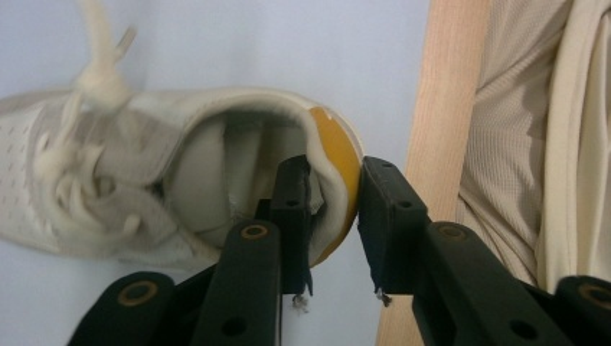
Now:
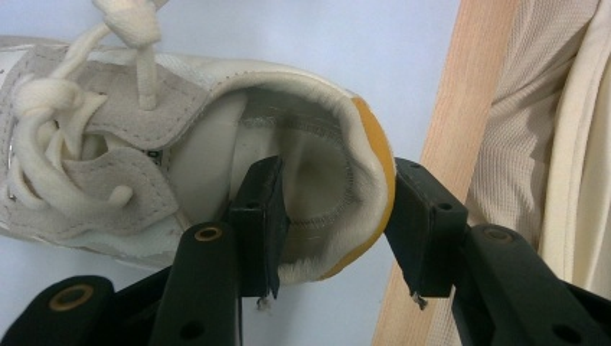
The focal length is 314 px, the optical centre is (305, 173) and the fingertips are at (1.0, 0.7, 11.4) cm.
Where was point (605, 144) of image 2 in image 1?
[601, 115]
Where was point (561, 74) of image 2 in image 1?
[552, 47]
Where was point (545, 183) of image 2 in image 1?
[543, 159]
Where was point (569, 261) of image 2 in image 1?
[572, 232]
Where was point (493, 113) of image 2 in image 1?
[487, 93]
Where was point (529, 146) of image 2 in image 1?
[525, 124]
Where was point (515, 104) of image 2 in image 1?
[509, 81]
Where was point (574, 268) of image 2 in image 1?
[578, 238]
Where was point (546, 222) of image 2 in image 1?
[546, 197]
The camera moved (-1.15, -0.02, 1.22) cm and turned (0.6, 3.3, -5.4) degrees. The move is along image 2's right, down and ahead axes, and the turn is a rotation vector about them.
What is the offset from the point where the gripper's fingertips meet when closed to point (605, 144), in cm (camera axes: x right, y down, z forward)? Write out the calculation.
Match in image 1: (601, 115)
Lens distortion: small
With the camera's turn undone = (601, 115) rotated by (-0.6, -3.3, 5.4) degrees = (572, 147)
Parallax in x = 572 - 605 = -33 px
Pixels from centre = 572 - 305 = 267 px
Depth = (focal length * move right - pixels from centre * move ahead) / parallax = (314 * (-1.15) - 267 * 1.22) / (-33) = (-361.1 - 325.74) / (-33) = -686.84 / (-33) = 20.8 cm
Right of the camera ~ 20.1 cm
Down from the camera ~ -1.9 cm
From the fingertips = (right, down, depth) - fingertips = (20.1, -1.9, 20.8) - (1.0, 0.7, 11.4) = (19.1, -2.6, 9.4) cm
Between the fingers? no
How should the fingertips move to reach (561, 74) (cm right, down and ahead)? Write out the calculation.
Match in image 1: (552, 47)
Lens distortion: small
With the camera's turn undone = (552, 47) rotated by (-0.6, -3.3, 5.4) degrees = (533, 78)
Parallax in x = 533 - 561 = -28 px
Pixels from centre = 533 - 305 = 228 px
Depth = (focal length * move right - pixels from centre * move ahead) / parallax = (314 * (-1.15) - 228 * 1.22) / (-28) = (-361.1 - 278.16) / (-28) = -639.26 / (-28) = 22.8 cm
Right of the camera ~ 18.8 cm
Down from the camera ~ -7.3 cm
From the fingertips = (right, down, depth) - fingertips = (18.8, -7.3, 22.8) - (1.0, 0.7, 11.4) = (17.8, -8.0, 11.4) cm
Between the fingers? no
